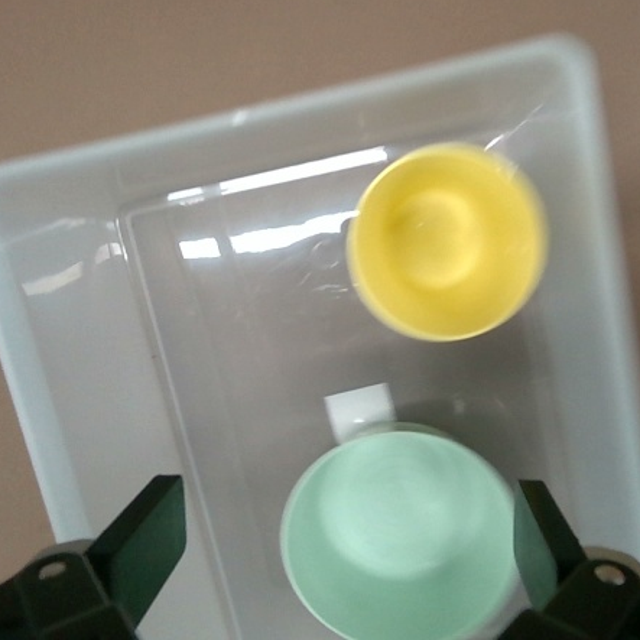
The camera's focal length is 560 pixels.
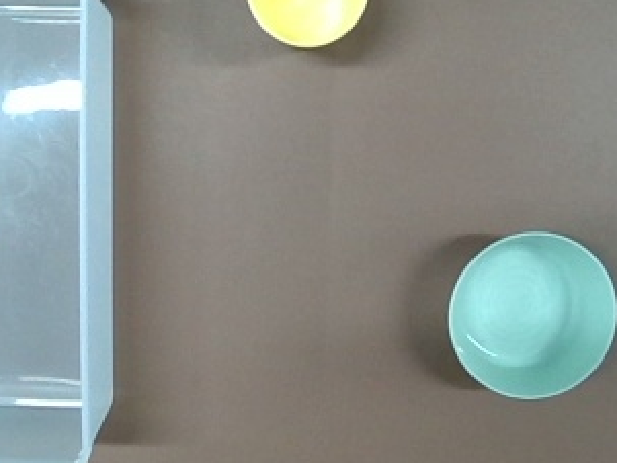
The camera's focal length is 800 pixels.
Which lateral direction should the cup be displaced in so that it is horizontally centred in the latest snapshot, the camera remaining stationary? left
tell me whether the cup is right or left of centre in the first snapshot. right
